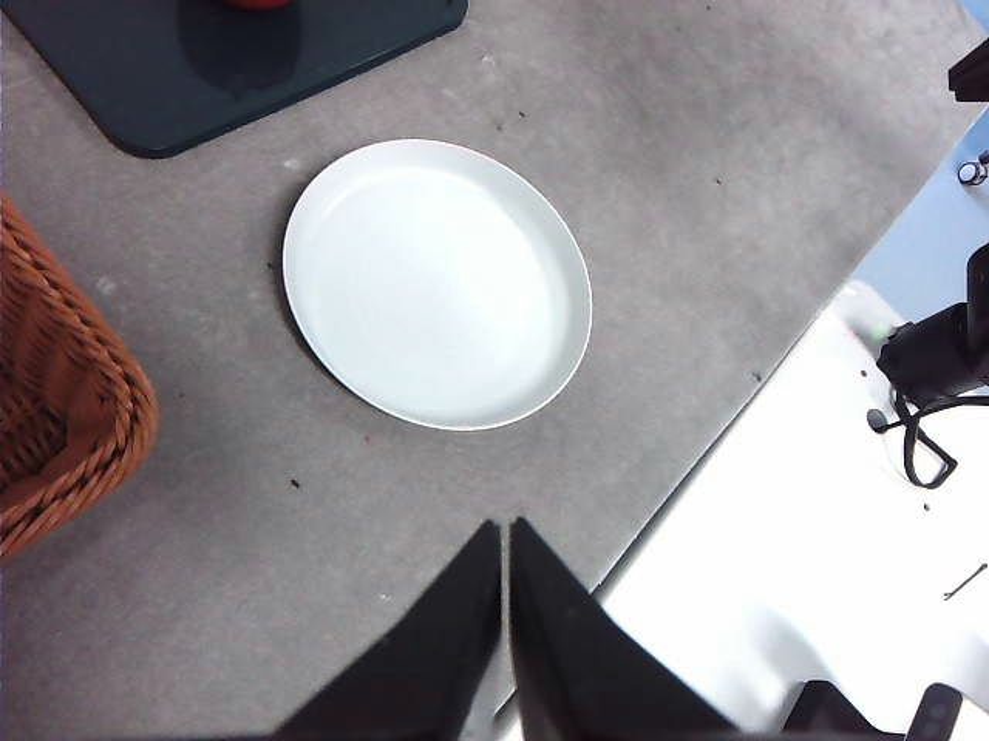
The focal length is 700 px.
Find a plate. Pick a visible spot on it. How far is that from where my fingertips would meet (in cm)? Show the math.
Where the fingertips would meet: pixel (511, 539), depth ~ 12.3 cm
Plate: pixel (438, 281), depth ~ 42.4 cm
Forward = object depth - fingertip depth = 42.4 - 12.3 = 30.1 cm
Right of the fingertips ~ -4.2 cm
Down from the fingertips ~ -8.4 cm
Distance = sqrt(forward**2 + right**2 + down**2) = sqrt(30.1**2 + (-4.2)**2 + (-8.4)**2) = 31.5 cm
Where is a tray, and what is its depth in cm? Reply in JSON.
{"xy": [217, 70], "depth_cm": 41.3}
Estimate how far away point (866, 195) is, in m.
0.62
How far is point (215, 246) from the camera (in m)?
0.38
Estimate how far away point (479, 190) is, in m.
0.46
